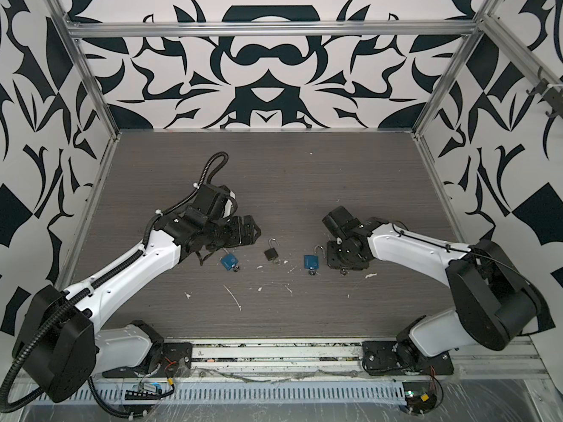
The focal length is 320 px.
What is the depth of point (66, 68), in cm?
100.6
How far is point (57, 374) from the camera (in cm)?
40.2
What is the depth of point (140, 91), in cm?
114.8
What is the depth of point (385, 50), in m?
1.041
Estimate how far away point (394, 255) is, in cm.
60.2
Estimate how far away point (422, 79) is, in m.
1.119
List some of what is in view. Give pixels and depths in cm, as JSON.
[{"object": "aluminium base rail", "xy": [521, 360], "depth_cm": 77.1}, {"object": "white slotted cable duct", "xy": [350, 393], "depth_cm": 72.1}, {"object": "black corrugated cable conduit", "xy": [213, 155], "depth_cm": 66.0}, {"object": "black padlock", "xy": [271, 253], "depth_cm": 92.6}]
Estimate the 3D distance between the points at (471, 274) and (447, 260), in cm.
3.8
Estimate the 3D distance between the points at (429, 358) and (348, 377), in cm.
19.4
